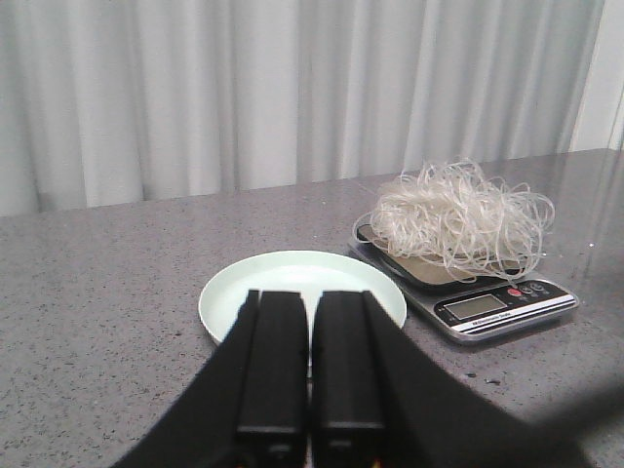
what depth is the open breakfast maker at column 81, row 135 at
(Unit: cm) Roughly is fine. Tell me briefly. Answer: I can't see the open breakfast maker here.
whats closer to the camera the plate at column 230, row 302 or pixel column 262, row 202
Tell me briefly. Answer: The plate at column 230, row 302 sits closer.
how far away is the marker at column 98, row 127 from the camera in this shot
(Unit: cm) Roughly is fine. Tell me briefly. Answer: I'd need a view that shows the marker, and this one doesn't.
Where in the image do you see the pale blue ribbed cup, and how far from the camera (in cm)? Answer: I don't see a pale blue ribbed cup.
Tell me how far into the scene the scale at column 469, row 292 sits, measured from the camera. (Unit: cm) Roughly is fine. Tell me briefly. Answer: Its depth is about 45 centimeters.
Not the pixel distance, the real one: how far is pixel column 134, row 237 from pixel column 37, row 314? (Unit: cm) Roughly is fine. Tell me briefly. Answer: Just about 17 centimeters.
